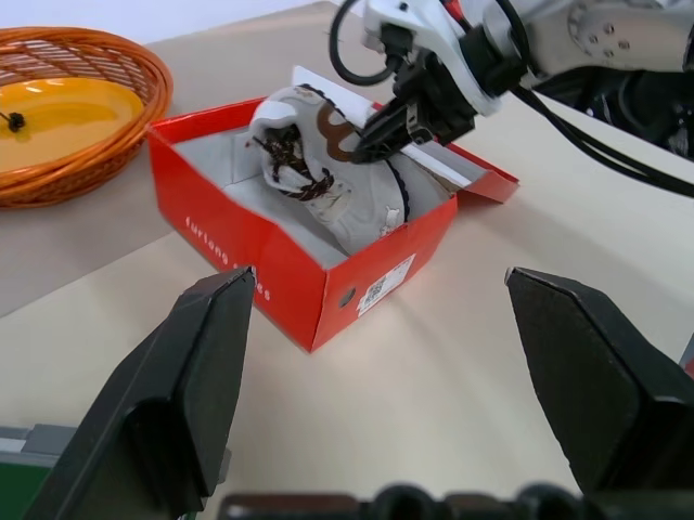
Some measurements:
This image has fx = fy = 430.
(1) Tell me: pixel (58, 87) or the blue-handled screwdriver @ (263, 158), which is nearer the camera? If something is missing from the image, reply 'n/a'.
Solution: n/a
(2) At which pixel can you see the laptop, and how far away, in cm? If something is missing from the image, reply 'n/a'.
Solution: n/a
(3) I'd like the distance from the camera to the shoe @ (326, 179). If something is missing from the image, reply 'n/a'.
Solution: around 33.3 centimetres
